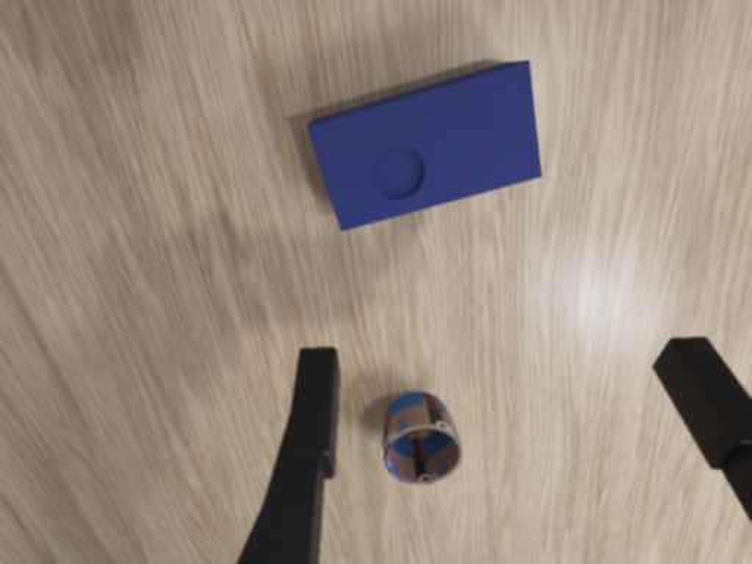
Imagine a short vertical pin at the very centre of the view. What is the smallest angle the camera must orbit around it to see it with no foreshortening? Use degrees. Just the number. 65
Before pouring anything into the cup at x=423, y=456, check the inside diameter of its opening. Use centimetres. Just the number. 4.7
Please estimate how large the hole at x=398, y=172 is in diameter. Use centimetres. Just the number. 2.6
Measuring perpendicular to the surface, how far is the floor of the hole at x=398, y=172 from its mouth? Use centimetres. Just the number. 0.3
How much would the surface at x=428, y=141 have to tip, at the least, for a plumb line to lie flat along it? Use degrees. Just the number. 90
